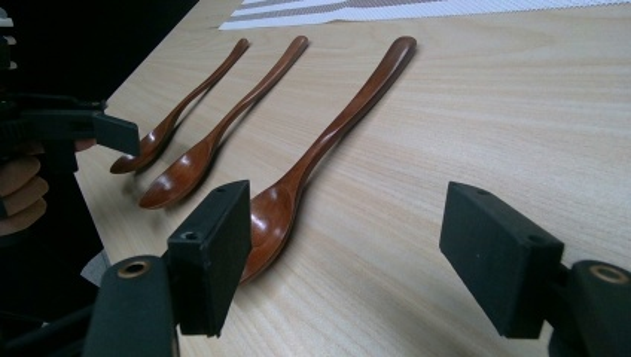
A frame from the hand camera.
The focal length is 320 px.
Relative to the camera, is the surface at (481,327) nearer than the surface at (332,110)? (yes/no)
Answer:
Yes
Which one's further back, the surface at (433,88) or the surface at (335,305)?
Answer:
The surface at (433,88)
farther from camera: the surface at (518,323) or the surface at (532,152)?
Answer:
The surface at (532,152)
Find the distance between the surface at (481,327) and the surface at (335,305). I need it in metres.
Answer:
~0.054 m
camera to the surface at (511,143) distance pls
I need it in metres.
Answer:
~0.131 m
Can you estimate how far the surface at (532,152) is from the surface at (518,323), in metres?
Answer:
~0.082 m
How far is the surface at (511,143) located from the surface at (332,110), in metres?
Answer:
~0.104 m
